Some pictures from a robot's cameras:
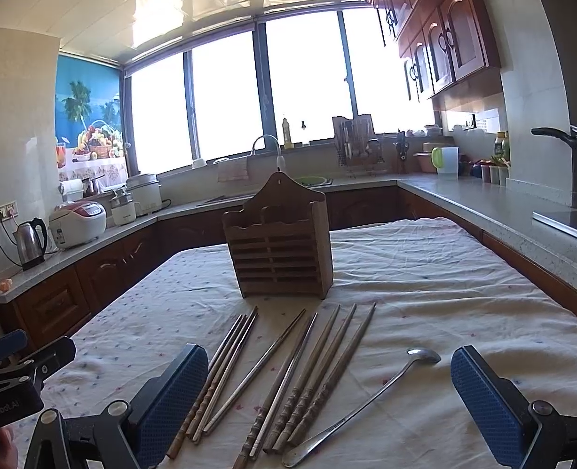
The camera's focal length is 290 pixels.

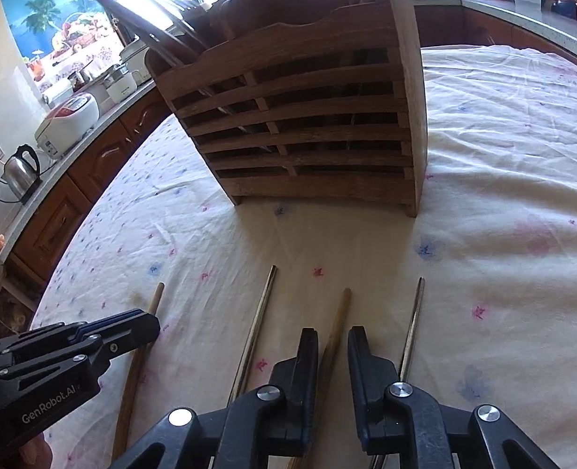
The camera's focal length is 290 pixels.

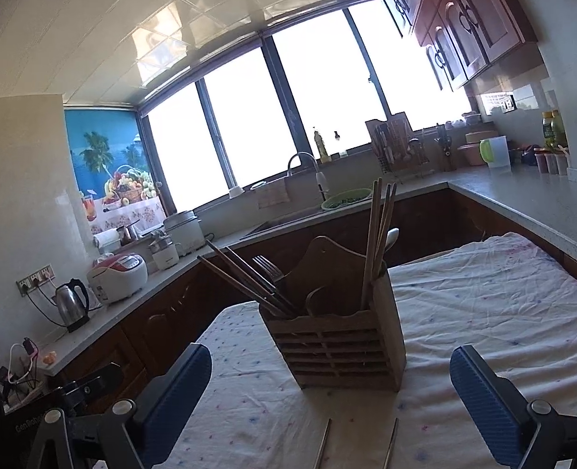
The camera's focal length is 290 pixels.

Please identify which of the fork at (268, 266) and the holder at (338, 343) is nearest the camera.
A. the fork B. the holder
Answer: B. the holder
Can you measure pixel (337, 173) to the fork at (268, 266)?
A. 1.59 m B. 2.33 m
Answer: A. 1.59 m
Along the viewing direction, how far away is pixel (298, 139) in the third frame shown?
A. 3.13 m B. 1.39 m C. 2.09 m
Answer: C. 2.09 m
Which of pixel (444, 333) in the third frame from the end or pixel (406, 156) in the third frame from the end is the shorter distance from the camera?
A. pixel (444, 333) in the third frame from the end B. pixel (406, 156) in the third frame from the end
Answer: A. pixel (444, 333) in the third frame from the end
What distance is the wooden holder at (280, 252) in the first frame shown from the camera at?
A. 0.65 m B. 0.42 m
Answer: B. 0.42 m
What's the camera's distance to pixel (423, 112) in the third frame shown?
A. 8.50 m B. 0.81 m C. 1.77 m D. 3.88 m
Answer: C. 1.77 m
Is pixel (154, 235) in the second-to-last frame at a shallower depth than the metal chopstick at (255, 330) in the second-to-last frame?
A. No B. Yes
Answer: A. No
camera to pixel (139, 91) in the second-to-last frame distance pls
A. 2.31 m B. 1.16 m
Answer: B. 1.16 m
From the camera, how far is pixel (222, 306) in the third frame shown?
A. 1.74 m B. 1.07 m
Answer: A. 1.74 m
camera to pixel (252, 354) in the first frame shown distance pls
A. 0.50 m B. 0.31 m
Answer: B. 0.31 m
